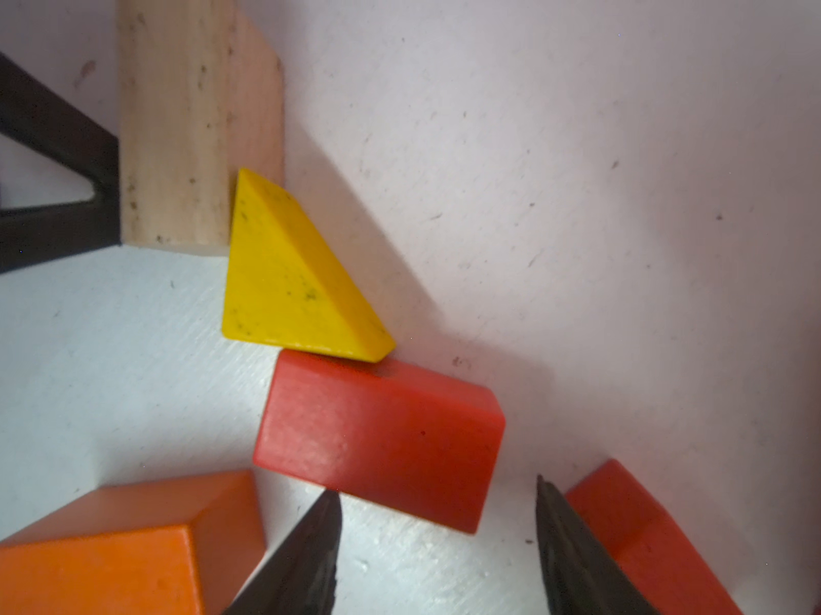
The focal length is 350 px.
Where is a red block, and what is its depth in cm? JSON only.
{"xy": [389, 432], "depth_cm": 8.7}
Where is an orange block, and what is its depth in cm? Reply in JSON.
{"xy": [146, 547], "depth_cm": 9.2}
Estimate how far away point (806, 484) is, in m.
0.110
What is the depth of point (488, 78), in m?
0.108
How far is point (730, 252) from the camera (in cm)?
10.9
